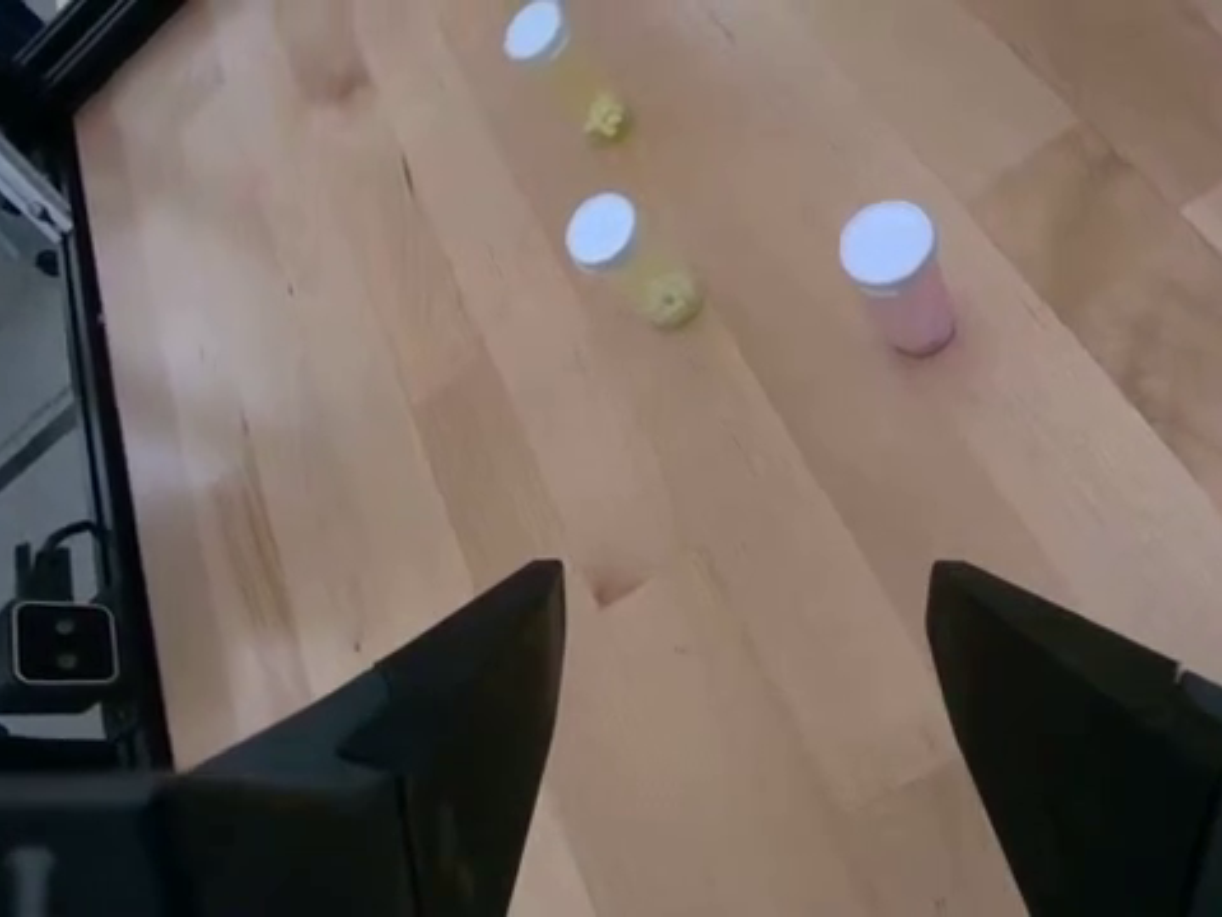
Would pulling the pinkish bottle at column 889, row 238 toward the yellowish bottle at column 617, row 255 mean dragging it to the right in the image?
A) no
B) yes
A
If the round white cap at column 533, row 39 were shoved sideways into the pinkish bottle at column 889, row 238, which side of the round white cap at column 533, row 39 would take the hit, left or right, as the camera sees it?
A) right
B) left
A
